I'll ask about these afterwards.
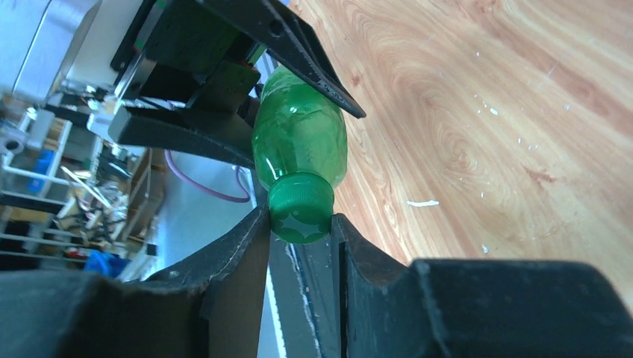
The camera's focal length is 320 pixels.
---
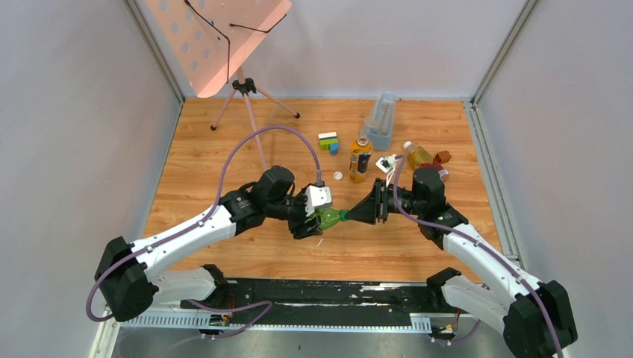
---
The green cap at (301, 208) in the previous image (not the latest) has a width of 28 mm.
